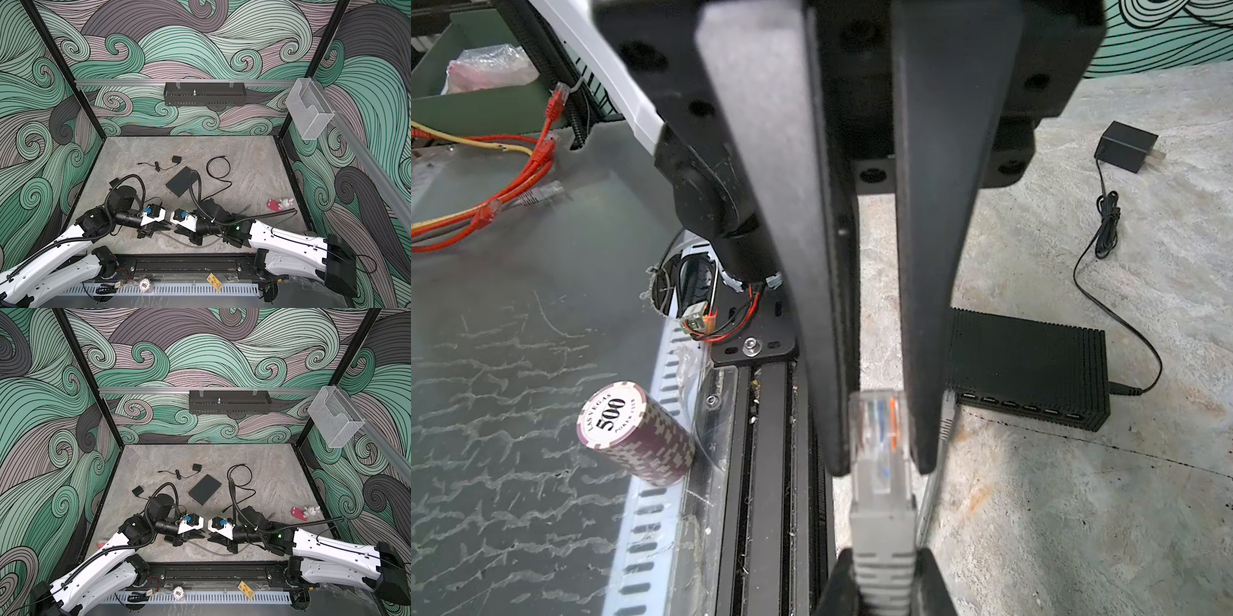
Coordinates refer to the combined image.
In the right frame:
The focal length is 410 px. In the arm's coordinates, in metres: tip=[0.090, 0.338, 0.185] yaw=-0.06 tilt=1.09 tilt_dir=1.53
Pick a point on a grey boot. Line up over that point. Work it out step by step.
Grey boot: pixel (882, 545)
Where the gripper would land: (879, 569)
Gap right in the image ≈ 0.001 m
Gap up in the image ≈ 0.001 m
Image right, in the arm's axes = (cos(yaw), sin(yaw)) = (cos(-0.06), sin(-0.06)) = (0.998, -0.060)
Image up, in the arm's axes = (-sin(yaw), cos(yaw)) = (0.060, 0.998)
Move = gap right × image right + gap up × image up = 0.001 × (0.998, -0.060) + 0.001 × (0.060, 0.998) = (0.001, 0.001) m
Target = tip + move = (0.090, 0.338) + (0.001, 0.001) = (0.091, 0.339) m
Distance to move = √(0.001² + 0.001²) = 0.001 m
Lined up to begin with (within 0.02 m)? 0.001 < 0.02, so yes
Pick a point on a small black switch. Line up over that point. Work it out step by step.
Small black switch: pixel (1028, 361)
Where the gripper would land: (879, 569)
Gap right in the image ≈ 0.103 m
Gap up in the image ≈ 0.143 m
Image right, in the arm's axes = (cos(yaw), sin(yaw)) = (cos(-0.06), sin(-0.06)) = (0.998, -0.060)
Image up, in the arm's axes = (-sin(yaw), cos(yaw)) = (0.060, 0.998)
Move = gap right × image right + gap up × image up = 0.103 × (0.998, -0.060) + 0.143 × (0.060, 0.998) = (0.111, 0.137) m
Target = tip + move = (0.090, 0.338) + (0.111, 0.137) = (0.201, 0.475) m
Distance to move = √(0.111² + 0.137²) = 0.176 m
Lined up to begin with (within 0.02 m)? 0.176 ≥ 0.02, so no
